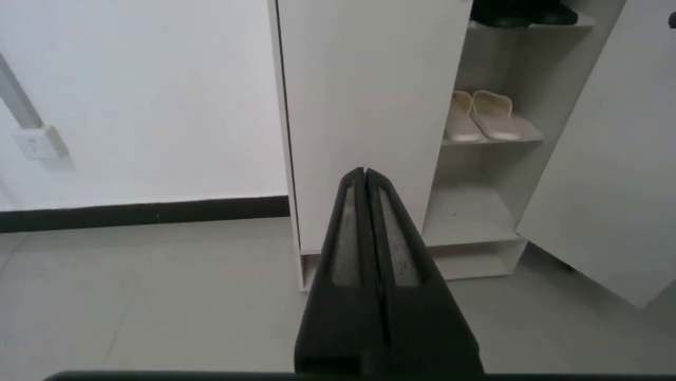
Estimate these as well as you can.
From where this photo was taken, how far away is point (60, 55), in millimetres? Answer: 625 mm
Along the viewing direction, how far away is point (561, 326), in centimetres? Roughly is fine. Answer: 70 cm
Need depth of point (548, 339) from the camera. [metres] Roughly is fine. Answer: 0.68 m
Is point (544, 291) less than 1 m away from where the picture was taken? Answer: yes
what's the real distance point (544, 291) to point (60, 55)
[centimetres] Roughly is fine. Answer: 106 cm
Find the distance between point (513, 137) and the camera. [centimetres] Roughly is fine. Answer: 58 cm
